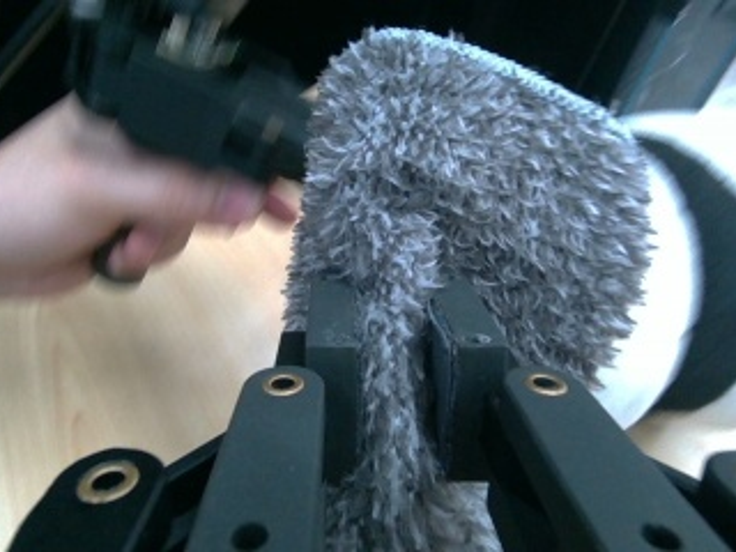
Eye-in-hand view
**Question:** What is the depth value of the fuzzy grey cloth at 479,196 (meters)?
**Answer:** 0.101 m.

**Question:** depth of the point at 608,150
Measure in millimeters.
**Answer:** 103 mm.

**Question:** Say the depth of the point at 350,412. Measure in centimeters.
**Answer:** 7.8 cm.

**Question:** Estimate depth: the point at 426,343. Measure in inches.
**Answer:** 3.5 in.

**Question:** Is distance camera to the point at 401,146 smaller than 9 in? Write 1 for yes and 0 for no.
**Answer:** 1

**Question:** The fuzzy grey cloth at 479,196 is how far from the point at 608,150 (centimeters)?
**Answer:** 2.8 cm.

